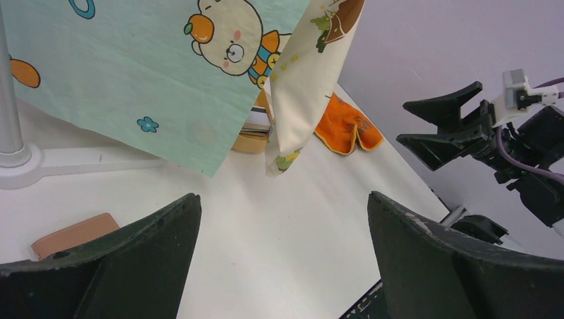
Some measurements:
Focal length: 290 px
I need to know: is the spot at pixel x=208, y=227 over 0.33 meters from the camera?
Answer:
yes
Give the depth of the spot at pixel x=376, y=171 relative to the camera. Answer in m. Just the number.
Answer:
0.708
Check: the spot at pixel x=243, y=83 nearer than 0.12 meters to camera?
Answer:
no
